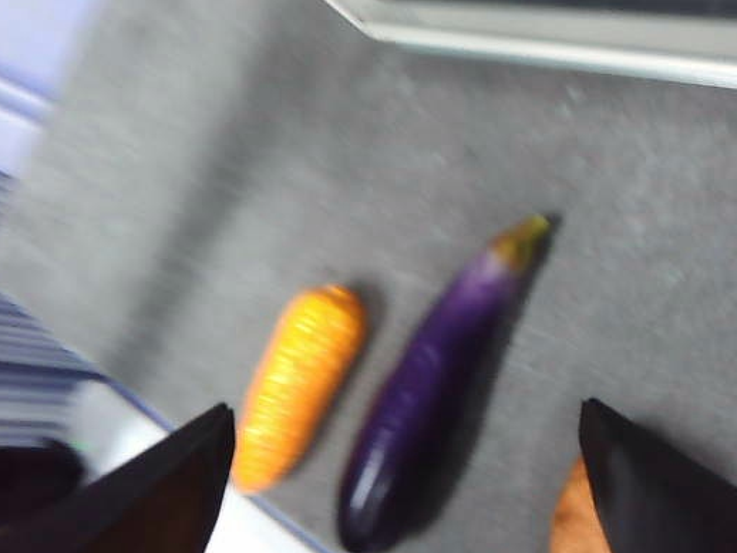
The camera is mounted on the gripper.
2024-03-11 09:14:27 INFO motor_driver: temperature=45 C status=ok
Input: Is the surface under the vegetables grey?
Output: Yes, the surface under them is grey.
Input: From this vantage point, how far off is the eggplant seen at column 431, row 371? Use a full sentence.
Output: From the viewpoint of this photo, the eggplant seen at column 431, row 371 is 32 centimetres away.
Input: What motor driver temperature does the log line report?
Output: 45 C
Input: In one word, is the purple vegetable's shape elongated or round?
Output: Elongated
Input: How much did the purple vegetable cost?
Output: Can't tell from the photo.
